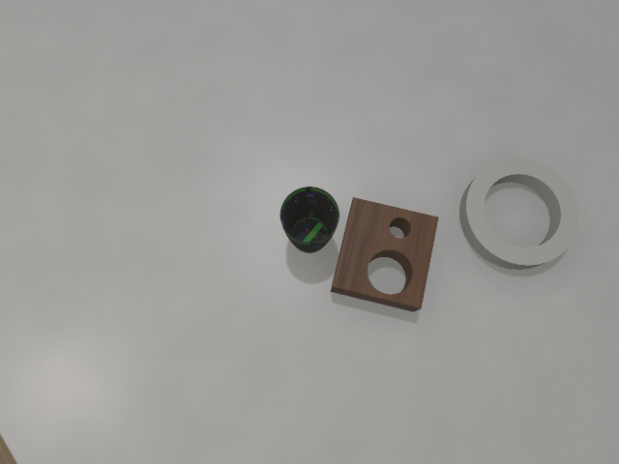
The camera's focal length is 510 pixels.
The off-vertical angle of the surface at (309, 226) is 90 degrees.
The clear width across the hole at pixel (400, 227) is 0.8 in.
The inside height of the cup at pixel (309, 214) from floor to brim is 2.9 in.
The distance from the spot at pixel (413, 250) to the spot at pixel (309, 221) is 4.3 in.
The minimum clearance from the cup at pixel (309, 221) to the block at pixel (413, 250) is 0.4 in.
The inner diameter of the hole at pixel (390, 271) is 1.7 in.
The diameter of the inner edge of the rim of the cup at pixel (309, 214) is 2.0 in.
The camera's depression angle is 76 degrees.
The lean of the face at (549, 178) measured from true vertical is 89 degrees.
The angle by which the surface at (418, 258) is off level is 0 degrees.
